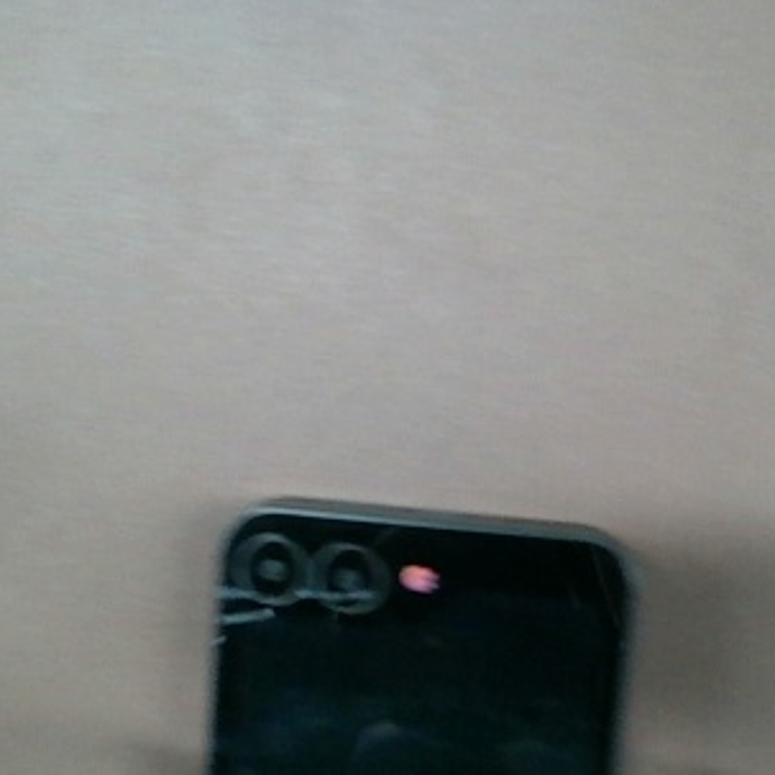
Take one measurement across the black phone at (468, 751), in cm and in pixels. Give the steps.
Real size ≈ 7.0 cm
Opposite edges: (212, 728), (612, 765)
Apparent size = √((612 − 212)² + (765 − 728)²) = 402 px
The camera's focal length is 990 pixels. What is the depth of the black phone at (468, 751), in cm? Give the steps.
Depth = focal length × real size / apparent size = 990 × 7.0 / 402 = 17.2 cm
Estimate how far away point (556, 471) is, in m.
0.176
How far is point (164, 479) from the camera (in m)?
0.183
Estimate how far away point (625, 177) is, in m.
0.171
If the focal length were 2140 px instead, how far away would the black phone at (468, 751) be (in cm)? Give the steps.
Depth = focal length × real size / apparent size = 2140 × 7.0 / 402 = 37.3 cm
